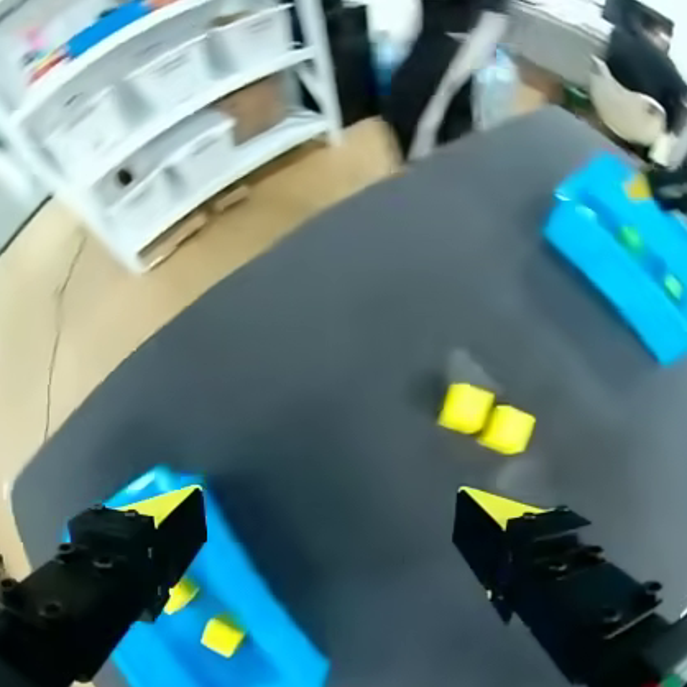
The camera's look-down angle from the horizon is 67°.
